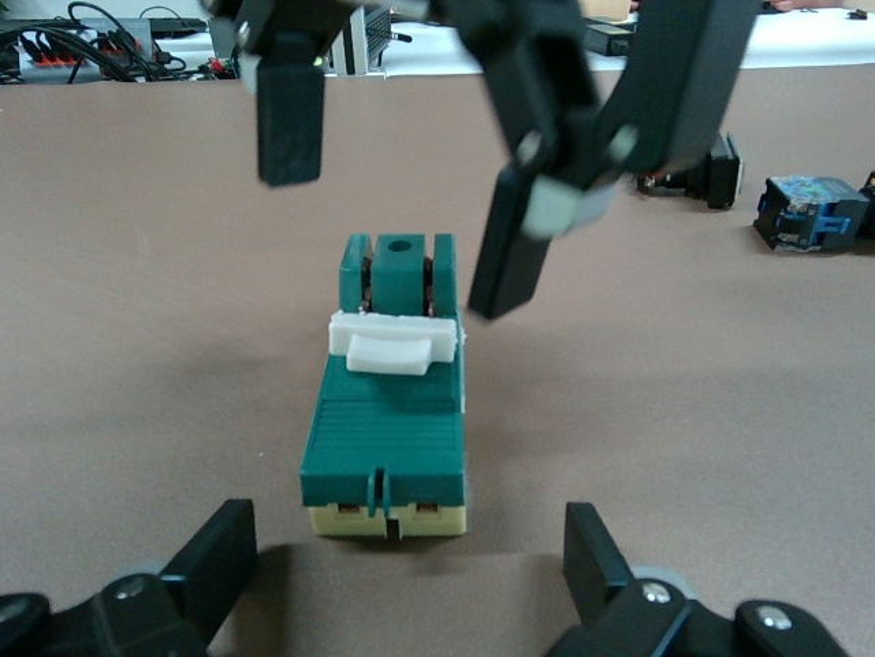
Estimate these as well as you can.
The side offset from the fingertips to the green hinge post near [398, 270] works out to 0.5 centimeters to the left.
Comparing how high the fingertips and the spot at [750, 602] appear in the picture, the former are higher.
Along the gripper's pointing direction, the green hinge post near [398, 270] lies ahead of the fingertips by 2.7 centimeters.
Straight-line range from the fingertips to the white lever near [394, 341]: 6.1 centimeters.
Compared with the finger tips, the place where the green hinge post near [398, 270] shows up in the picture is higher.
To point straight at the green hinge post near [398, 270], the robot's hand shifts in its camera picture up.
